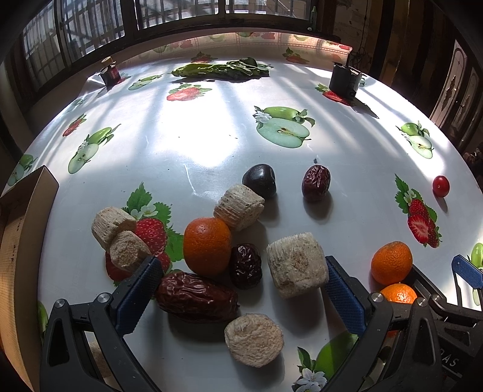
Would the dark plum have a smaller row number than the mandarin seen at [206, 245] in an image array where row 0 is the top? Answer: yes
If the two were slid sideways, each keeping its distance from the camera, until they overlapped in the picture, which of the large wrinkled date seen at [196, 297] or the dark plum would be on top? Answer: the large wrinkled date
